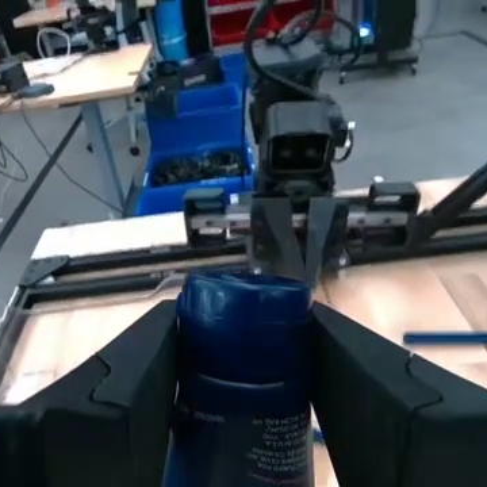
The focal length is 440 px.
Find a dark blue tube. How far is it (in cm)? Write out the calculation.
Location: (241, 445)
Edge pixels: (179, 380), (307, 380)
Span in the image = 307 - 179 = 128 px
True span ≈ 2.7 cm
Depth = focal length × true span / span in the image = 440 × 2.7 / 128 = 9.3 cm
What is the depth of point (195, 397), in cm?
9.0
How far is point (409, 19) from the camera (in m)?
3.38
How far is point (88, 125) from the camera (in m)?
2.11
